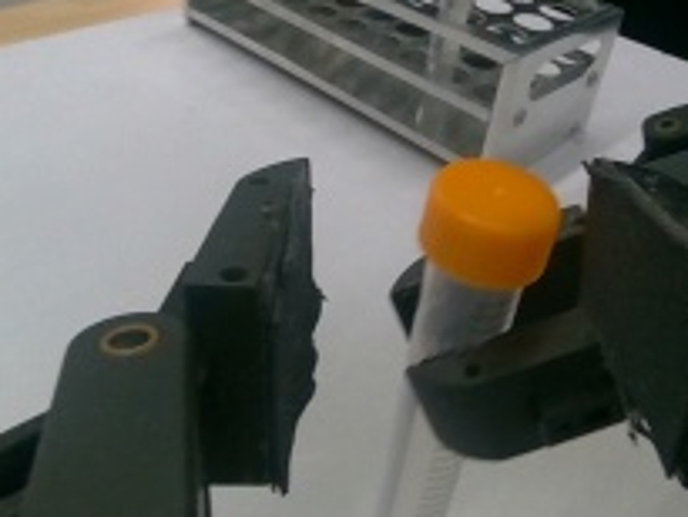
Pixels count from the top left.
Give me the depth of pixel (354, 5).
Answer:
40.6 cm
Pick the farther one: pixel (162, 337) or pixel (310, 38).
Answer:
pixel (310, 38)
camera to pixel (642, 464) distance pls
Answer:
24.1 cm
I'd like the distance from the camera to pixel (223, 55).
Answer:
44.0 cm
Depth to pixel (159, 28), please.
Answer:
46.2 cm
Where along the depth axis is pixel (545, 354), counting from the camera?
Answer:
11.9 cm
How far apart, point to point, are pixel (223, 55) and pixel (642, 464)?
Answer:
32.6 cm
